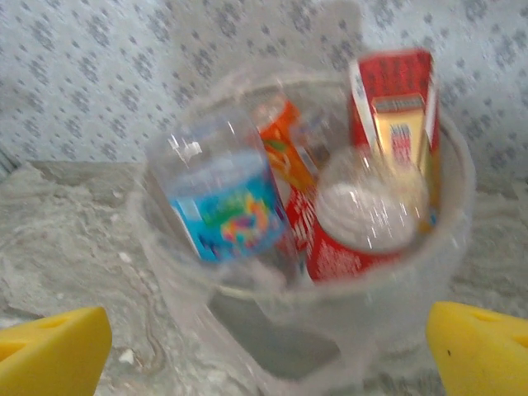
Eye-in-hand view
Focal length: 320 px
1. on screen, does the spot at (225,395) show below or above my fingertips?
The spot at (225,395) appears below the fingertips in the image.
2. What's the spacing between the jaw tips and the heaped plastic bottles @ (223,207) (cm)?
Something like 10.3 cm.
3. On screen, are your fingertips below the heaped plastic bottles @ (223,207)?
Yes.
